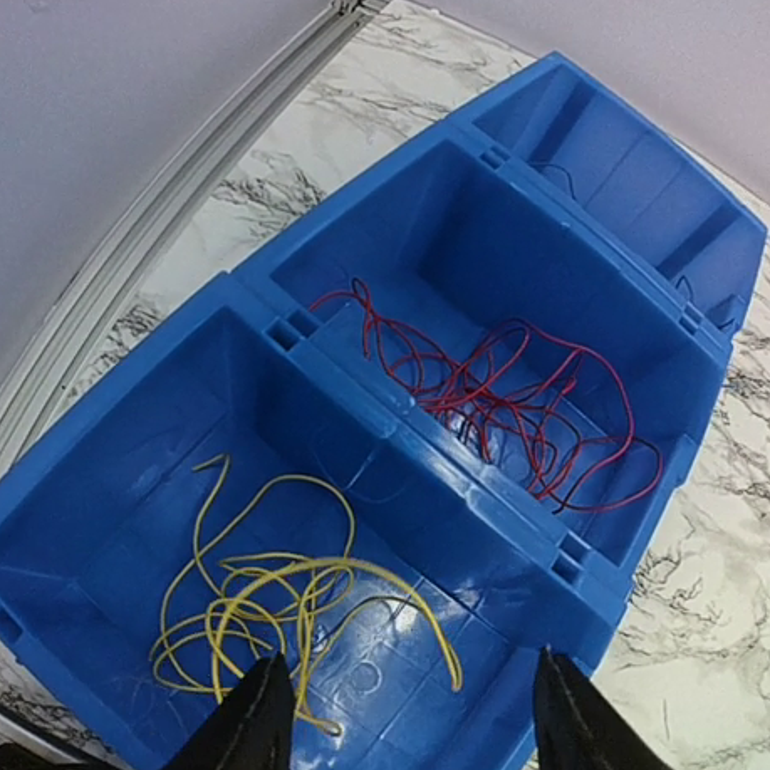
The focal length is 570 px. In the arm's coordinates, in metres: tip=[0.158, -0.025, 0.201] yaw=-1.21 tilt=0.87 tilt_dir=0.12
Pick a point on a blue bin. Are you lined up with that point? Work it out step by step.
Blue bin: at (574, 143)
Going straight down, the gripper lands at: (311, 645)
Offset right in the image ≈ 0.172 m
Offset up in the image ≈ 0.336 m
Image right, in the arm's axes = (cos(yaw), sin(yaw)) = (cos(-1.21), sin(-1.21)) = (0.353, -0.936)
Image up, in the arm's axes = (-sin(yaw), cos(yaw)) = (0.936, 0.353)
Move = offset right × image right + offset up × image up = 0.172 × (0.353, -0.936) + 0.336 × (0.936, 0.353) = (0.375, -0.042) m
Goal = tip + move = (0.158, -0.025) + (0.375, -0.042) = (0.533, -0.067) m
Length of the move = √(0.375² + (-0.042)²) = 0.377 m
Lined up (within 0.02 m)? 0.377 ≥ 0.02, so no
